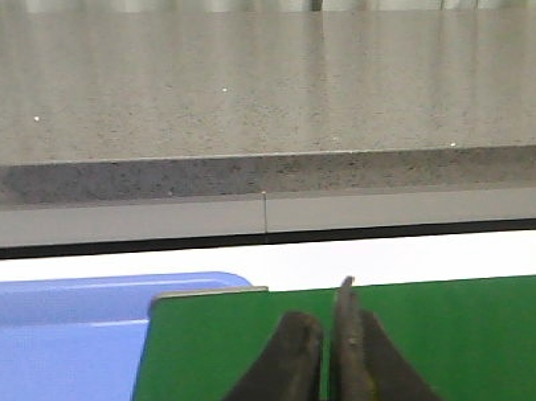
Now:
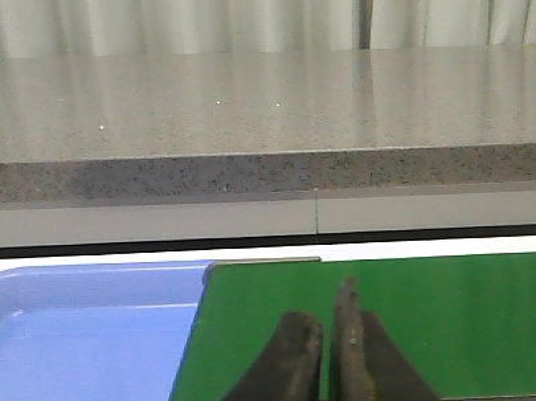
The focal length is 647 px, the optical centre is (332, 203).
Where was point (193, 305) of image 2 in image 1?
[141, 326]
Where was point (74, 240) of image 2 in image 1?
[13, 243]
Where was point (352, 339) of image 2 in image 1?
on the gripper
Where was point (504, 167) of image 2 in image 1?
[452, 170]
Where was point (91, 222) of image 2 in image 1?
[30, 226]
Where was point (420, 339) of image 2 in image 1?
hidden
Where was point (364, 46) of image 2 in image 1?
[316, 8]
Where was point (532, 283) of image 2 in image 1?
[474, 319]
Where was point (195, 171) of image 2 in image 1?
[138, 175]
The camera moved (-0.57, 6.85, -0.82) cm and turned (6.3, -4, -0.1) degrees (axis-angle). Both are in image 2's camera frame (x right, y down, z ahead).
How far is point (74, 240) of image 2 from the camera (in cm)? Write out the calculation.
Match in image 1: (13, 243)
Lens distortion: small
Without the rotation = (13, 243) rotated by (-6.3, 4, 0.1) degrees = (64, 312)
Parallax in y = 312 − 240 = 72 px
Pixels from centre = 312 − 203 = 109 px
Depth = (focal length × move down − pixels from centre × move ahead) / parallax = (647 × 6.85 − 109 × (-0.82)) / 72 = (4431.95 − (-89.38)) / 72 = 4521.33 / 72 = 62.8 cm
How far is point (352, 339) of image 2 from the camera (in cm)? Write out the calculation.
Match in image 1: it moves with the camera, so can't triangulate
Estimated depth ≈ 10.3 cm
